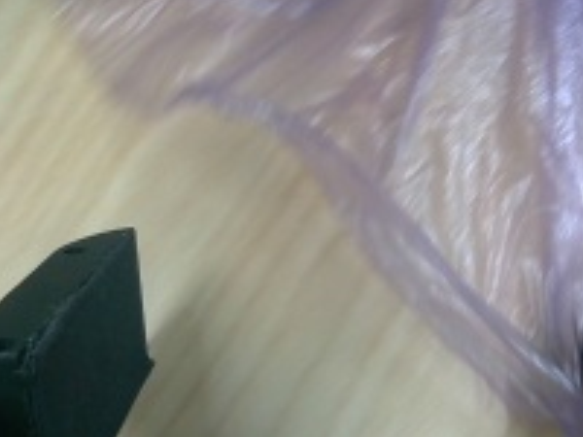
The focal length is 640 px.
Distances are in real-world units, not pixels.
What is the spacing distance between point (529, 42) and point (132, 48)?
0.281ft

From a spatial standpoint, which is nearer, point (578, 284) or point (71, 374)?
point (71, 374)

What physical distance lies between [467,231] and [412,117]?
0.028 m

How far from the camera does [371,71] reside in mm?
135

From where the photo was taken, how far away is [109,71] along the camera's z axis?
0.447 feet

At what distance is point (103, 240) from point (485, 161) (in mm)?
73

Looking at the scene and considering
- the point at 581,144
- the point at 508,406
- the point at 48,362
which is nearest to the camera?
the point at 48,362

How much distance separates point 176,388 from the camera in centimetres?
10.1

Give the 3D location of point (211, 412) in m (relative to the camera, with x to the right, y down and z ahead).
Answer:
(-0.013, 0.031, 0.098)

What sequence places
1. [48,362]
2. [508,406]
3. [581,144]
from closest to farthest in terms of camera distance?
[48,362] < [508,406] < [581,144]

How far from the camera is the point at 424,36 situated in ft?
0.458

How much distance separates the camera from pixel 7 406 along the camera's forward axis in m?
0.063

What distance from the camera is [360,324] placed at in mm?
105

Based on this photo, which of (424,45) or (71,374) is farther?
(424,45)

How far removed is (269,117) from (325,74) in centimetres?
1.6

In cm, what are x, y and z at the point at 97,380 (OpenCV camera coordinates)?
(-2.4, 2.0, 7.7)

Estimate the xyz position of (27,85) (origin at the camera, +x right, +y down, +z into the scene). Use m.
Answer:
(-0.054, -0.027, 0.135)

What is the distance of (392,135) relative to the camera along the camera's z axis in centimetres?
12.6

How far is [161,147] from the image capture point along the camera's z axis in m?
0.126

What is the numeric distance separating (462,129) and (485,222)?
0.071 ft

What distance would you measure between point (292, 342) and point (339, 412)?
0.046 feet

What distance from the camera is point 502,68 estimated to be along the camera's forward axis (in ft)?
0.441
